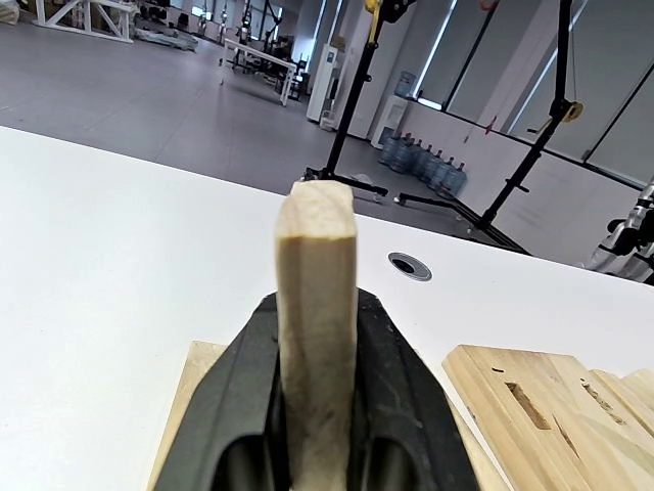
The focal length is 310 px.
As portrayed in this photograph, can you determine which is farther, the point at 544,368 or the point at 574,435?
the point at 544,368

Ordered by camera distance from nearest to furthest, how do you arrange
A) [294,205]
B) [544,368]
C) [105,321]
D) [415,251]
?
[294,205] < [105,321] < [544,368] < [415,251]

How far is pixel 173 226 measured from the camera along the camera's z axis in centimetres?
29.0

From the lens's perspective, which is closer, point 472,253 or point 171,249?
point 171,249

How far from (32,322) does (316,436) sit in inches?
7.80

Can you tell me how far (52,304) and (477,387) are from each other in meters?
0.281

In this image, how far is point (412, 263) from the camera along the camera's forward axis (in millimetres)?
400

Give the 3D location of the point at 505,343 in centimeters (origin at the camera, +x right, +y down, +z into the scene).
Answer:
(18.4, 7.7, 32.0)

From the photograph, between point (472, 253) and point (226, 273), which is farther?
point (472, 253)

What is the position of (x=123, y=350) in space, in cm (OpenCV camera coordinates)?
(-11.6, 4.7, 17.8)

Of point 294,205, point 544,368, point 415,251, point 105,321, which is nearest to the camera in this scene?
point 294,205

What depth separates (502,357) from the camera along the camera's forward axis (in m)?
0.247

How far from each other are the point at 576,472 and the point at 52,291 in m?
0.334

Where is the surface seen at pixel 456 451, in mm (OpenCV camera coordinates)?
(23, 33, 55)

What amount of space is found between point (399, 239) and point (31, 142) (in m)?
0.446

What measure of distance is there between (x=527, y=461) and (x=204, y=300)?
230 mm

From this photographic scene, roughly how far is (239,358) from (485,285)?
0.429 meters

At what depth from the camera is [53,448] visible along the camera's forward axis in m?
0.131

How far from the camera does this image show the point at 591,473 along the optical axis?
0.597ft

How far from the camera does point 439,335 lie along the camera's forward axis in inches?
11.56

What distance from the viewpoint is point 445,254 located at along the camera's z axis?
0.466 metres

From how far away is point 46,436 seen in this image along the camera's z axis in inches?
5.25

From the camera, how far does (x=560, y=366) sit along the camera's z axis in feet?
0.873
